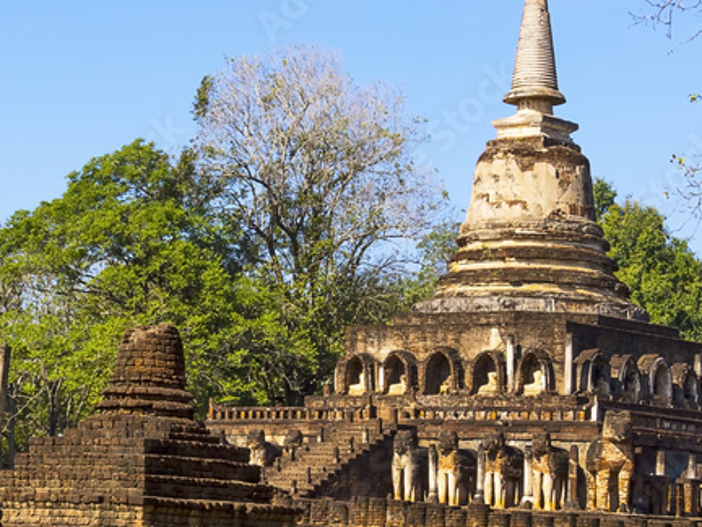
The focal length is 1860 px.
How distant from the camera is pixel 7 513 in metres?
20.7

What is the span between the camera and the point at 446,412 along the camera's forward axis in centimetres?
3889

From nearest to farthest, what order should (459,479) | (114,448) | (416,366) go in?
(114,448)
(459,479)
(416,366)

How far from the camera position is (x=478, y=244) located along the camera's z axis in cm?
4489

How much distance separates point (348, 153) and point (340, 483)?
1570 cm

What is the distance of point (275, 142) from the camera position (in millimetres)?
49299

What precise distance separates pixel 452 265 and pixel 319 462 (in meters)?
10.9

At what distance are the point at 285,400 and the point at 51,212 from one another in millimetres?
8550

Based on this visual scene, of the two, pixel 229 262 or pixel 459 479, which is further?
pixel 229 262

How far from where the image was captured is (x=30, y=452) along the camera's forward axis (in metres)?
20.9

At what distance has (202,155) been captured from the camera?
49.4 m

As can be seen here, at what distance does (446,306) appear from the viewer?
42.8 m

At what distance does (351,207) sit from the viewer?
49.5 m

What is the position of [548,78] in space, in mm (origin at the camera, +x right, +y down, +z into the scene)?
(4931, -4619, 46848)

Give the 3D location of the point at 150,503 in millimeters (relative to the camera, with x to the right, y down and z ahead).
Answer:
(-2101, 2508, 19481)

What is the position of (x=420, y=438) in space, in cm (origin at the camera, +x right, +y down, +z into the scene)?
(137, 350, 3759)

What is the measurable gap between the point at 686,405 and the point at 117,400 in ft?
77.4

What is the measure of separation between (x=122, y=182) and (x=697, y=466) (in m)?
17.1

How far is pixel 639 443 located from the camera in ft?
119

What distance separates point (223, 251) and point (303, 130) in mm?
3833

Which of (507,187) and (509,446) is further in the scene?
(507,187)

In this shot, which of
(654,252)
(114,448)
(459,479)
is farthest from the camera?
(654,252)
